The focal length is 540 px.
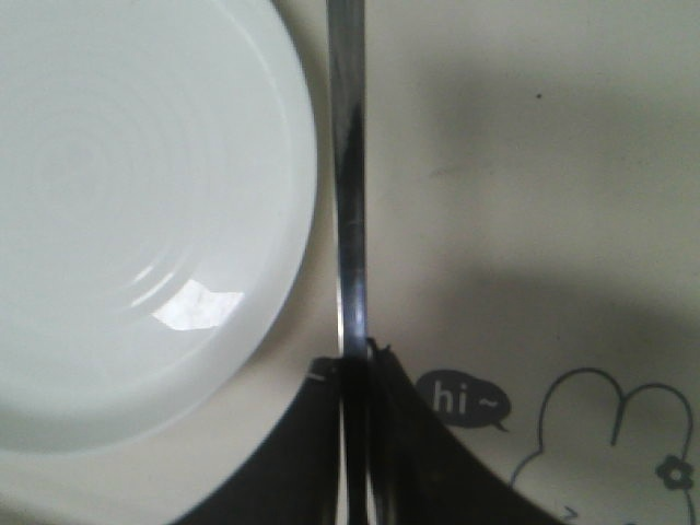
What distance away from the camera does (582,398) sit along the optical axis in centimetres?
17.9

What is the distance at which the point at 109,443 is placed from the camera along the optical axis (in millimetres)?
184

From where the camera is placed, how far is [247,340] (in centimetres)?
18.0

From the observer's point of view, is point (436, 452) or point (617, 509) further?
point (617, 509)

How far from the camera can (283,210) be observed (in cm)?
18.1

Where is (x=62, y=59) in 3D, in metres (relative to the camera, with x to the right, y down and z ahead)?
(-0.100, -0.067, 0.192)

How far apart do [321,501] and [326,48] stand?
154 mm

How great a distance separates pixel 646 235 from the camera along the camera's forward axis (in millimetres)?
178

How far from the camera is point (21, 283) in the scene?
193mm

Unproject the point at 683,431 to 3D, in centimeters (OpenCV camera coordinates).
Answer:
(10.9, 5.9, 17.6)

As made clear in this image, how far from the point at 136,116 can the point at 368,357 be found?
12.9 cm

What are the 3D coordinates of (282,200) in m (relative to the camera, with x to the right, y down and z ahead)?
(-0.022, -0.017, 0.181)

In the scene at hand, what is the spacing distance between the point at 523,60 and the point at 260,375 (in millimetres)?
139

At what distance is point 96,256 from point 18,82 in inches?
2.69

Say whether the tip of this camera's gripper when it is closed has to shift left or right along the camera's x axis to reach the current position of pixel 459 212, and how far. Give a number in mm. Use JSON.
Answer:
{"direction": "right", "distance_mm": 35}

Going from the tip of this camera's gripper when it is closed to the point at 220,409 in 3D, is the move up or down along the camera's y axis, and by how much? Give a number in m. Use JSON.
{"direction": "down", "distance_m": 0.024}

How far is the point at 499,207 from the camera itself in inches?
7.16

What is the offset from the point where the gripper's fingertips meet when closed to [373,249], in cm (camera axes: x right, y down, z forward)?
(0.6, -3.2, 6.8)

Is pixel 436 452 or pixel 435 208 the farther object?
pixel 435 208

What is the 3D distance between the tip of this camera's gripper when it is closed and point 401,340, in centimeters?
7.0

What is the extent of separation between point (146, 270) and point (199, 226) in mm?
24

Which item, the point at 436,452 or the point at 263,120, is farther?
the point at 263,120

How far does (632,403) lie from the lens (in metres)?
0.18

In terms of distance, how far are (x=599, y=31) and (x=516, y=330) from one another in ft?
0.34

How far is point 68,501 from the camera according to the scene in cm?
19.5
